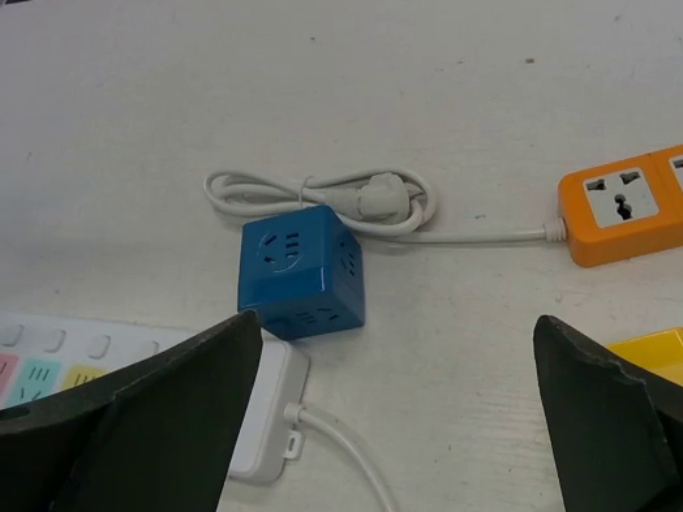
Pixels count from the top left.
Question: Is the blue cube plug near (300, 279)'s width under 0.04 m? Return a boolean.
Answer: False

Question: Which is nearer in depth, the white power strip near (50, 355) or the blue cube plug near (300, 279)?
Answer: blue cube plug

